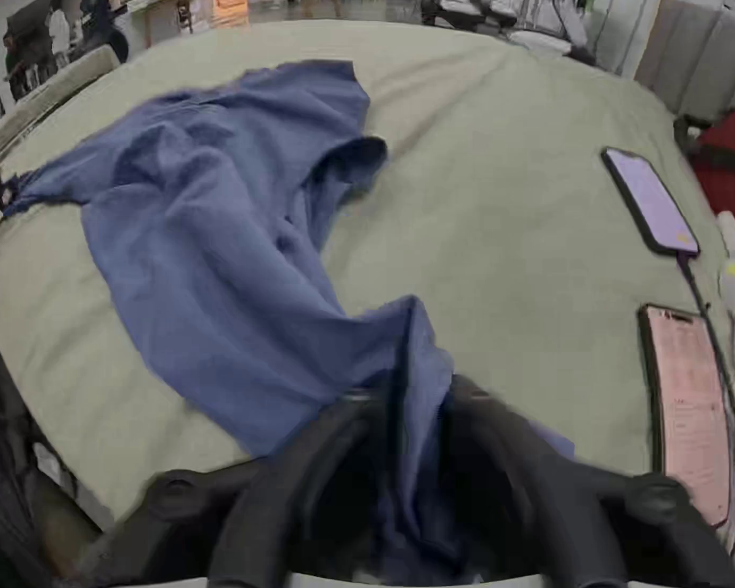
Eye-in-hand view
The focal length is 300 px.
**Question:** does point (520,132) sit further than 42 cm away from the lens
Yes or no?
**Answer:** no

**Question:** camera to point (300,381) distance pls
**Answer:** 12.0 cm

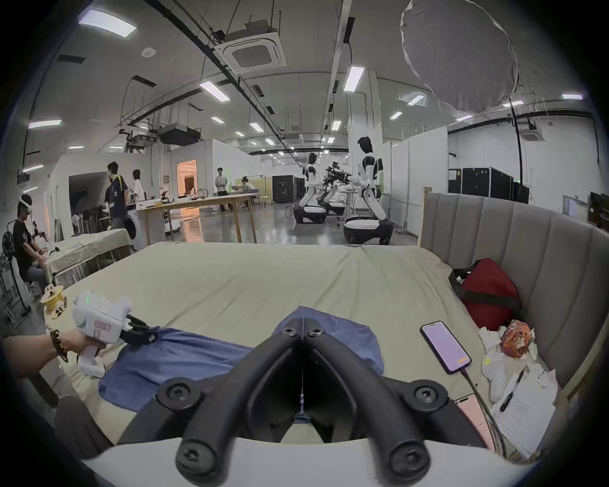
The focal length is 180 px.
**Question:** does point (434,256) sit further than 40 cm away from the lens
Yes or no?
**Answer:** yes

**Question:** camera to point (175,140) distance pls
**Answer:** 502.6 cm

